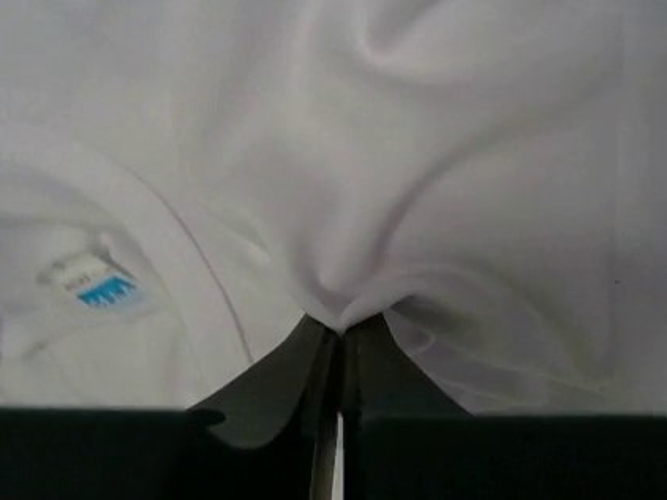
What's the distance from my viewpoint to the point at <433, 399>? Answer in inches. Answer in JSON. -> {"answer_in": 3.3}
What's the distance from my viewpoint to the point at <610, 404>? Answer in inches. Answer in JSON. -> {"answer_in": 6.0}
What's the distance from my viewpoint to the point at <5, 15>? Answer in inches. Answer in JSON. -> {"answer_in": 7.3}
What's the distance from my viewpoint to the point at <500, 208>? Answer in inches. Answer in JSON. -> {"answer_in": 5.7}
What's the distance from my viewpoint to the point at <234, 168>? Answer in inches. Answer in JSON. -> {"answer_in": 6.6}
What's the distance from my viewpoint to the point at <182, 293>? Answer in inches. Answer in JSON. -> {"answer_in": 7.6}
